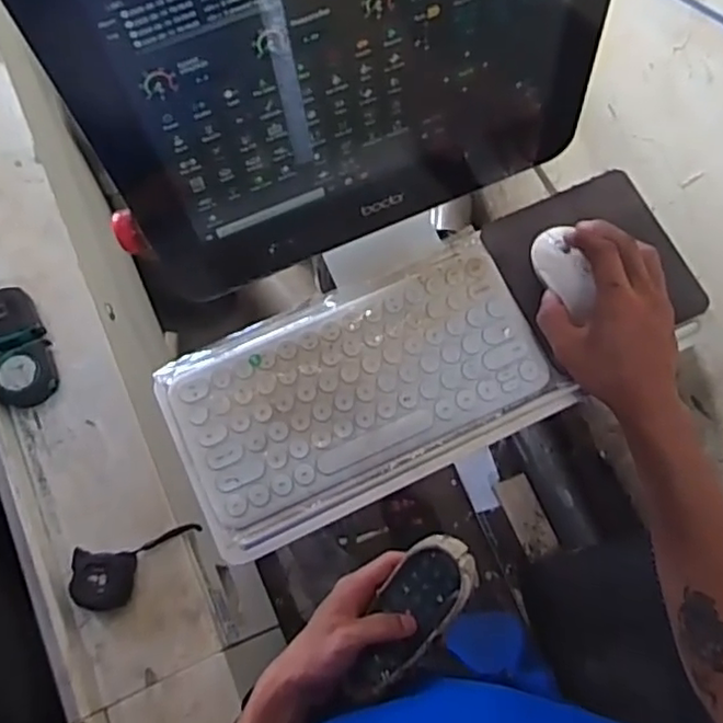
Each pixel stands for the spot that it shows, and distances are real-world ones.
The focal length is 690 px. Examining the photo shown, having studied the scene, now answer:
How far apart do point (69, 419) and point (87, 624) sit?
0.843 ft

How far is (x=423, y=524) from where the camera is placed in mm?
1620

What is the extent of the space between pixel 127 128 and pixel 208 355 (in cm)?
22.0

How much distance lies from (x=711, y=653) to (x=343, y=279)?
15.64 inches

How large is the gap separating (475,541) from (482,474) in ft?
0.520

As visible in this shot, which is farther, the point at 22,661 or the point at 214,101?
the point at 22,661

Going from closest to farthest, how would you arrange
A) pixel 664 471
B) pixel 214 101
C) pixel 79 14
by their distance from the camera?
pixel 79 14, pixel 214 101, pixel 664 471

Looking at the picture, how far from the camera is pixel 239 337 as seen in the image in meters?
0.566

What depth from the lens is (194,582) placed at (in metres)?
0.828

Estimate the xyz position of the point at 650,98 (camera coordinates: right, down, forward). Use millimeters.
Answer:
(388, -354, 926)

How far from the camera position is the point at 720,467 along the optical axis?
110.7cm

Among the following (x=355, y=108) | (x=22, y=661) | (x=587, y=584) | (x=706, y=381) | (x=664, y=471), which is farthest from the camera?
(x=587, y=584)

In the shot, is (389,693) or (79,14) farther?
(389,693)

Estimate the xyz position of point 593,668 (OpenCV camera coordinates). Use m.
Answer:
(0.441, 0.585, 1.312)

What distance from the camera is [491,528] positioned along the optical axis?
162.2 cm

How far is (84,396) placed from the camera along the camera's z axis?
90.7cm

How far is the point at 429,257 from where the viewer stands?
0.601 m

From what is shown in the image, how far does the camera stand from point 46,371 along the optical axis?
88.4cm

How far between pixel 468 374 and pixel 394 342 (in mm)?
64

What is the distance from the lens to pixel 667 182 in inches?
38.23

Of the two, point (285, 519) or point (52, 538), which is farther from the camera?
point (52, 538)

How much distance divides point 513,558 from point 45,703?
3.471 feet

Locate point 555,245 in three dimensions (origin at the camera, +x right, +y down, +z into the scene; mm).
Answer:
(163, -97, 577)
